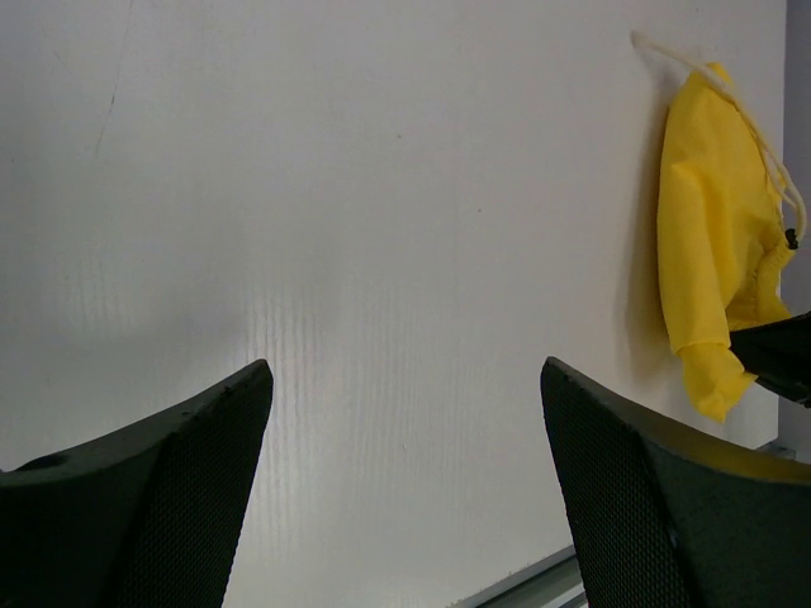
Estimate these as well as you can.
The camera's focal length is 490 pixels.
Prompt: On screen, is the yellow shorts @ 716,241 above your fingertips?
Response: yes

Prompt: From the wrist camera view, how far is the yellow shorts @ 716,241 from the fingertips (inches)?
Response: 14.7 inches

